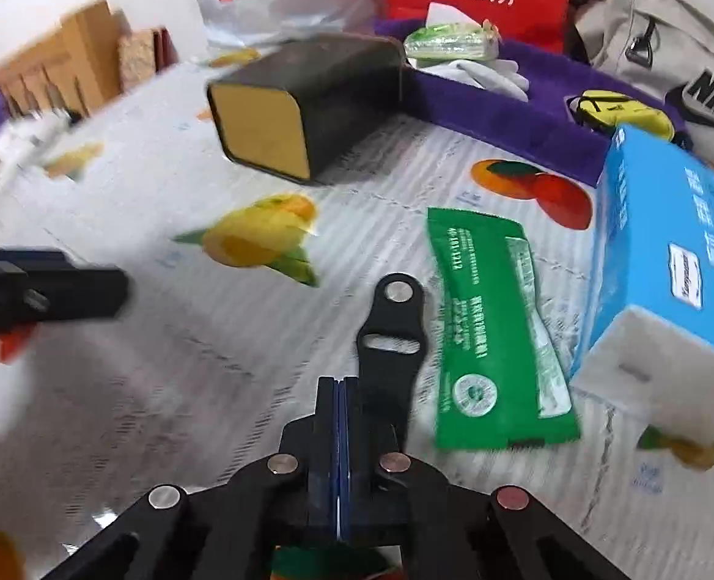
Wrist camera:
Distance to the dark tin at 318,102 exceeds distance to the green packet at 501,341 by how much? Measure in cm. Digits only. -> 4.2
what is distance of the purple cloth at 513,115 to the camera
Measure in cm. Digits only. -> 22.1
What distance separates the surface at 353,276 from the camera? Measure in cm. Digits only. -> 17.1
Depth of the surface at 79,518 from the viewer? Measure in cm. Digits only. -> 9.7
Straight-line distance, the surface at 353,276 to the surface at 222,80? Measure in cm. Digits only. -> 14.5
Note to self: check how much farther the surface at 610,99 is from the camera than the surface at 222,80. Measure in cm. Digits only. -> 5.4
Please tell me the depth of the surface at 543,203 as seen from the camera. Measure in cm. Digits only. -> 20.6
